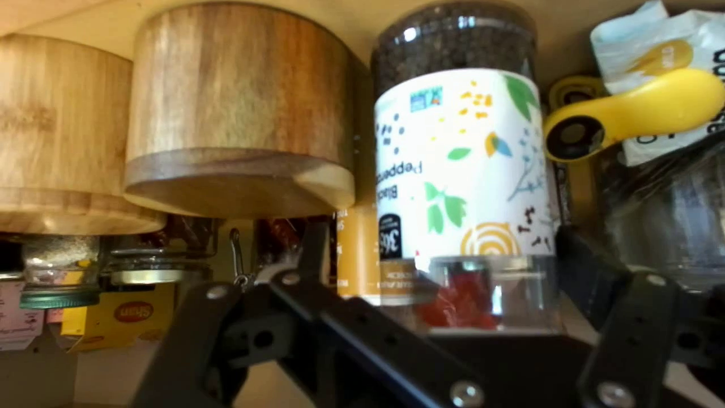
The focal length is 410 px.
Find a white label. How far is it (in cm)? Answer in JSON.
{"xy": [464, 207], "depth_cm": 13.8}
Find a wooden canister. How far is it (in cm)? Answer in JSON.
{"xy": [240, 152], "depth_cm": 14.0}
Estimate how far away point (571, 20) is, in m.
0.166
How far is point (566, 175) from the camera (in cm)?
25.4
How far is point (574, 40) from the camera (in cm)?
18.0
